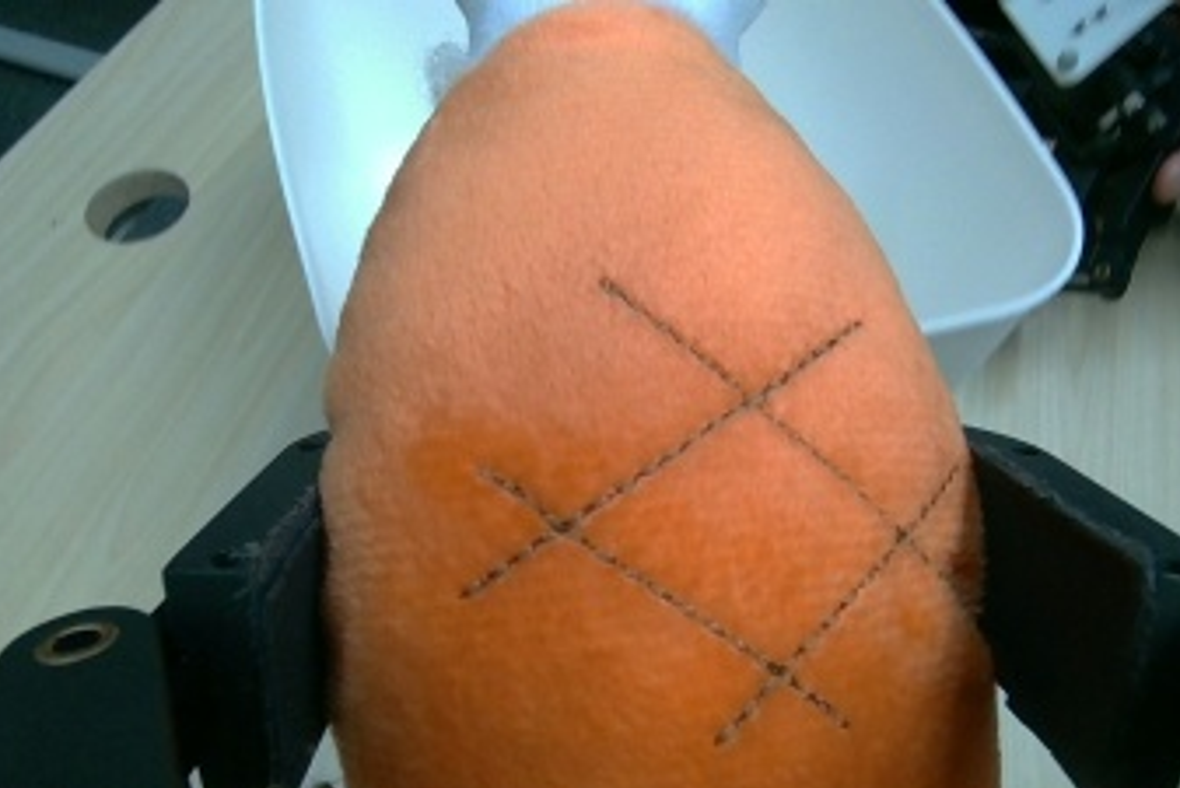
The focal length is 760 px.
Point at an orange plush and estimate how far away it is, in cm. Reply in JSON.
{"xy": [653, 509], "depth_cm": 6.7}
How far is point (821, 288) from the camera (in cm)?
7.3
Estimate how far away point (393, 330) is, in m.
0.07
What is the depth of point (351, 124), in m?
0.32
